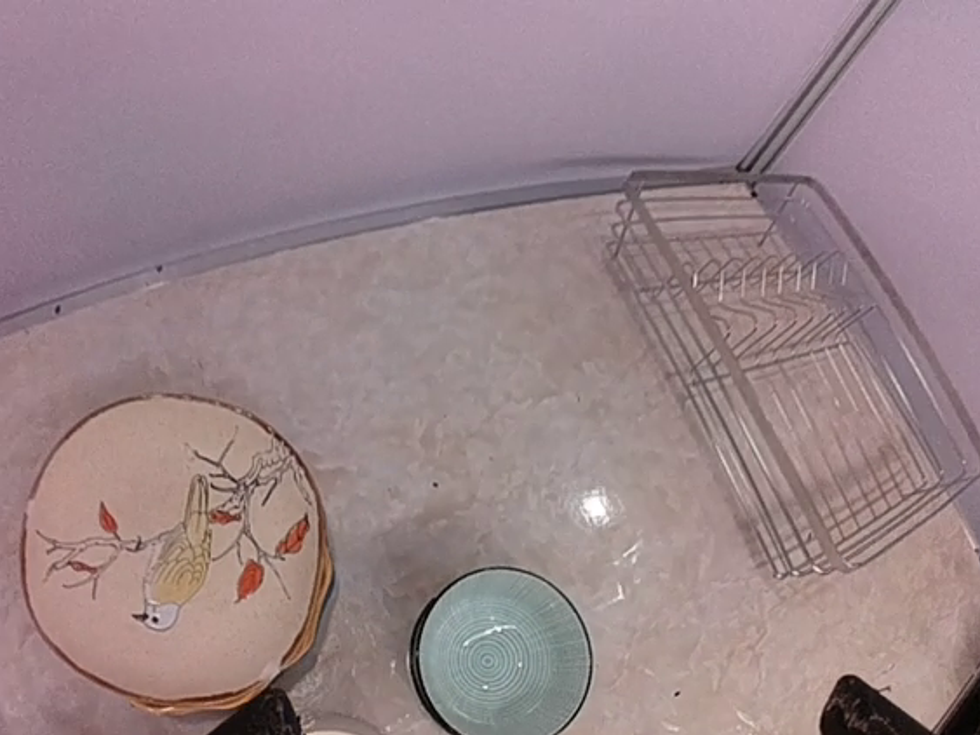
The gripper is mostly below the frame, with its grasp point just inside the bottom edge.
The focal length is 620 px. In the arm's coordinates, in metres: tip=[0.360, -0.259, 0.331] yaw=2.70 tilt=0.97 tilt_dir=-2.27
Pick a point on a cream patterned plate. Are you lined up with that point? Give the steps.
Cream patterned plate: at (176, 558)
Spot straight below the gripper: (391, 708)
Offset right in the image ~ -0.145 m
Offset up in the image ~ 0.077 m
Image right, in the arm's axes = (cos(yaw), sin(yaw)) = (cos(2.70), sin(2.70)) = (-0.904, 0.427)
Image up, in the arm's axes = (-sin(yaw), cos(yaw)) = (-0.427, -0.904)
Move = offset right * image right + offset up * image up = -0.145 * (-0.904, 0.427) + 0.077 * (-0.427, -0.904) = (0.098, -0.132) m
New position = tip + move = (0.360, -0.259) + (0.098, -0.132) = (0.458, -0.391) m
Length of the move = sqrt(0.098**2 + (-0.132)**2) = 0.164 m
Lined up (within 0.02 m)? 0.164 >= 0.02, so no
